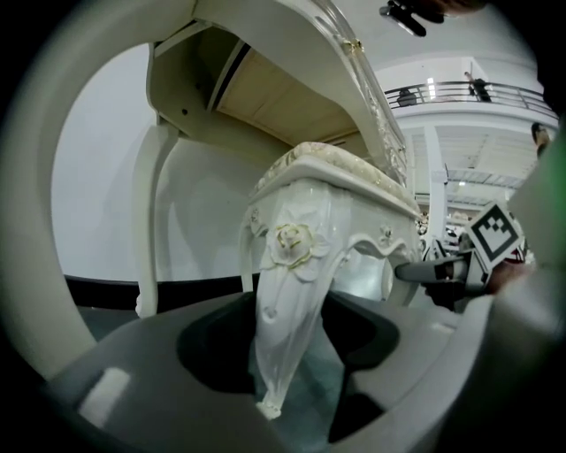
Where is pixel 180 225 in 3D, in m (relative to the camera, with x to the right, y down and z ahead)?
(-0.326, -0.006, 0.348)

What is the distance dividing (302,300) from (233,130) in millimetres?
455

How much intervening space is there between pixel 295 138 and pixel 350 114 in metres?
0.25

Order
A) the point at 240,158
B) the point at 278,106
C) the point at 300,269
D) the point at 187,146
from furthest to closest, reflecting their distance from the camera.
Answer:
the point at 240,158 → the point at 187,146 → the point at 278,106 → the point at 300,269

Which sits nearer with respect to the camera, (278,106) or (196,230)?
(278,106)

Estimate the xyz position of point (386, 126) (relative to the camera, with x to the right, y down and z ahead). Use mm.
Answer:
(292, -296, 280)

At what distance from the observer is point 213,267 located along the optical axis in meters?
0.43

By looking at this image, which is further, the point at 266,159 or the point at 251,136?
the point at 266,159

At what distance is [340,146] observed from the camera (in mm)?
355

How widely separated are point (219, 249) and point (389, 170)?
58.8 cm

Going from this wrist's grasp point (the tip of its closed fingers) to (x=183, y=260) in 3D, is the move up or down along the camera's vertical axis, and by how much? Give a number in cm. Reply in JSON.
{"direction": "down", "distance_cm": 5.6}

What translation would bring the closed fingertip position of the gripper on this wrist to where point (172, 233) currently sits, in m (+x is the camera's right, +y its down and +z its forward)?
(-0.359, -0.035, 0.225)

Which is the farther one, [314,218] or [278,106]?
[278,106]

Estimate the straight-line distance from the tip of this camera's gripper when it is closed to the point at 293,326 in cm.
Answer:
4.1

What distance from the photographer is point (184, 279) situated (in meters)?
0.37

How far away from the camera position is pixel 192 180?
1.135ft

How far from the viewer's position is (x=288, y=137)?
1.296ft

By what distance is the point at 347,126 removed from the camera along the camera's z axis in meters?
0.29

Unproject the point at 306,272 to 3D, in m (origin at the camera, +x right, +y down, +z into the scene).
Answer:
(0.011, 0.027, 0.075)

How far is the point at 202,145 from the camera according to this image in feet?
1.09

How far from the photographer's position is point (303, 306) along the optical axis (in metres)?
0.07

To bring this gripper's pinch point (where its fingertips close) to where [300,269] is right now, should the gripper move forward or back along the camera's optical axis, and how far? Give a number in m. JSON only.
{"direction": "back", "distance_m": 0.034}

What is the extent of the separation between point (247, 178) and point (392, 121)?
548 millimetres

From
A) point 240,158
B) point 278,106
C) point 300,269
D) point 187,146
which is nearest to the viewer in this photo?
point 300,269

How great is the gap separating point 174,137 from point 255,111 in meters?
0.22

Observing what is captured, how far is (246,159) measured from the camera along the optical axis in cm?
43.2

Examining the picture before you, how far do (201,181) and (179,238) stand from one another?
19.0 cm
